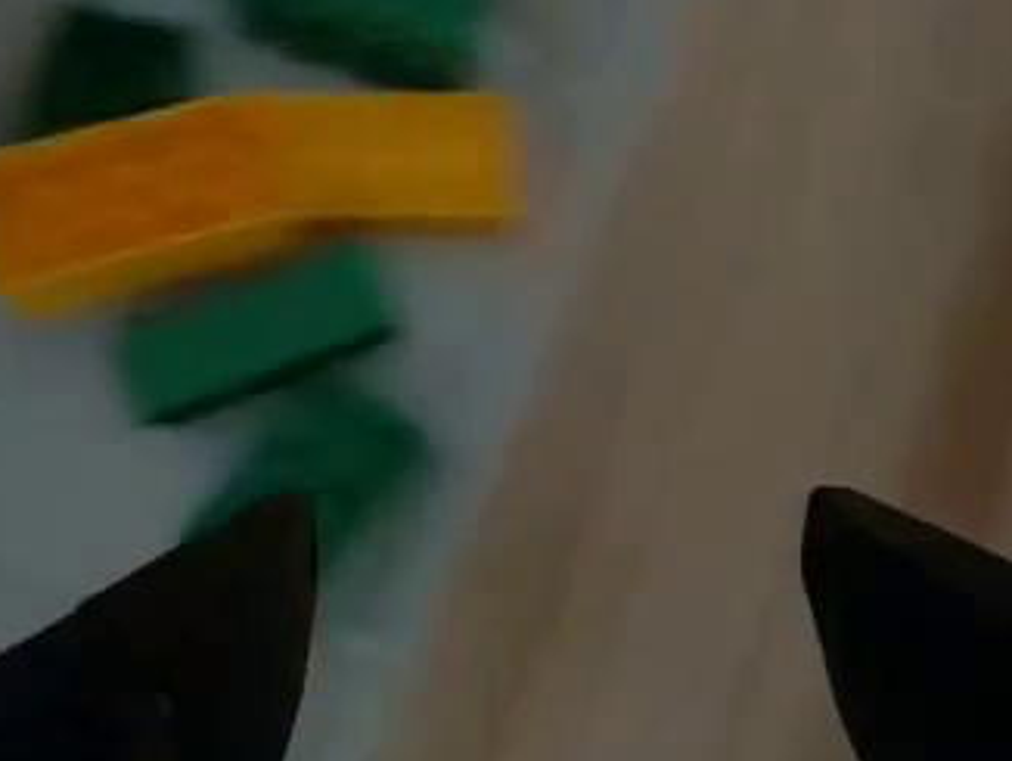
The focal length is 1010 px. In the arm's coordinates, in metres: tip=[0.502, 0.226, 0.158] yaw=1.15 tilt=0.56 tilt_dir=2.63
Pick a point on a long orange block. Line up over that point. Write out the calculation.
Long orange block: pixel (237, 184)
Where the gripper would land: (494, 564)
Offset right in the image ≈ -0.058 m
Offset up in the image ≈ 0.077 m
Image right, in the arm's axes = (cos(yaw), sin(yaw)) = (cos(1.15), sin(1.15)) = (0.408, 0.913)
Image up, in the arm's axes = (-sin(yaw), cos(yaw)) = (-0.913, 0.408)
Move = offset right · image right + offset up · image up = -0.058 · (0.408, 0.913) + 0.077 · (-0.913, 0.408) = (-0.094, -0.022) m
Target = tip + move = (0.502, 0.226) + (-0.094, -0.022) = (0.408, 0.204) m
Length of the move = √((-0.094)² + (-0.022)²) = 0.097 m
Lined up to begin with (within 0.02 m)? 0.097 ≥ 0.02, so no
